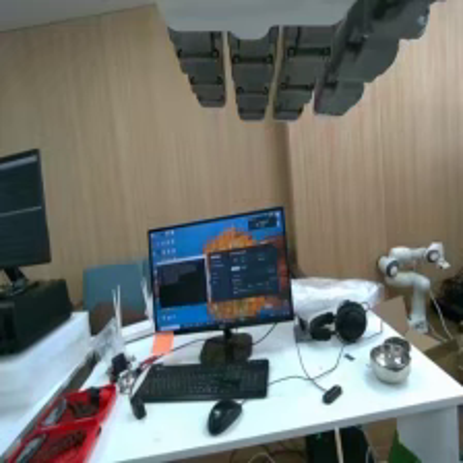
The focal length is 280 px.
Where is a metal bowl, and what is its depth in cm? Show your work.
Position in the image: (391, 371)
Opposite edges: (371, 363), (410, 363)
Apparent span = 410 - 371 = 39 px
True span ~ 10.6 cm
Depth = focal length * true span / apparent span = 280 * 10.6 / 39 = 76.1 cm
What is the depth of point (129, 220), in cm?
274.9
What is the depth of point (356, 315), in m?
1.011
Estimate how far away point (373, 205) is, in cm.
260.8
